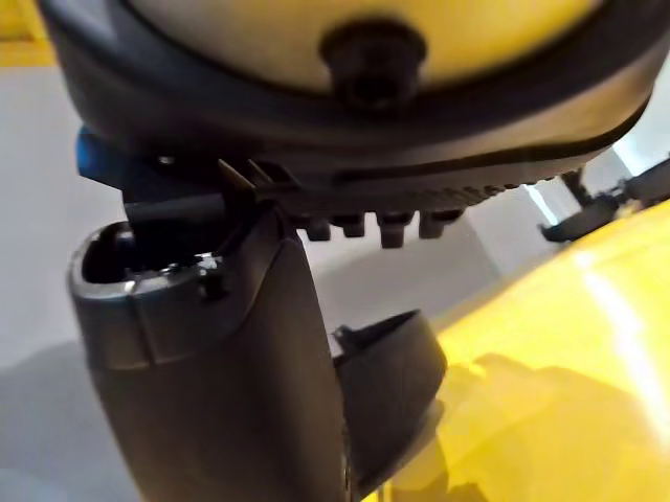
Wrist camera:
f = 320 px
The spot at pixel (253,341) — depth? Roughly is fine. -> Around 5 centimeters.
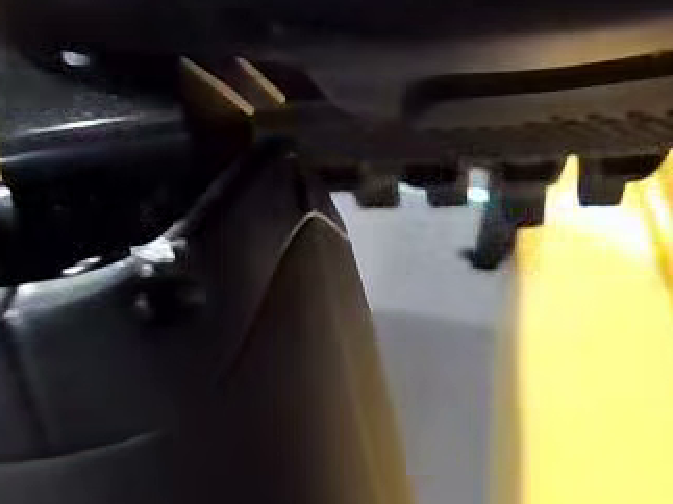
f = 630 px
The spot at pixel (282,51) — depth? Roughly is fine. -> Around 6 centimeters.
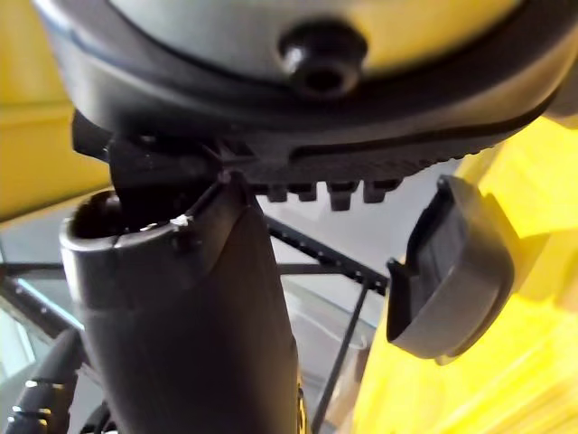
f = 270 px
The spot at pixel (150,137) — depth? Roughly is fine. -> Around 6 centimeters.
